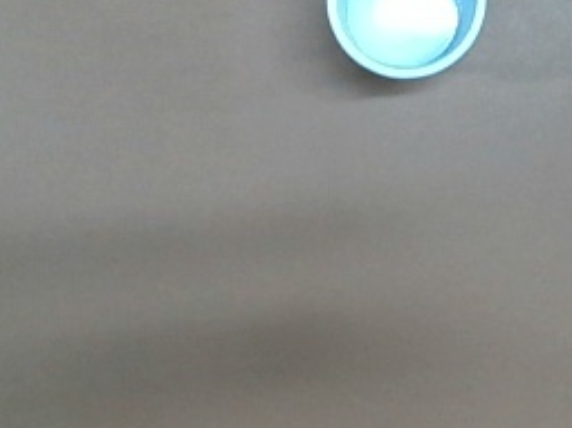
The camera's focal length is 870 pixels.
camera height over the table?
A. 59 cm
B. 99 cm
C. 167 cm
A.
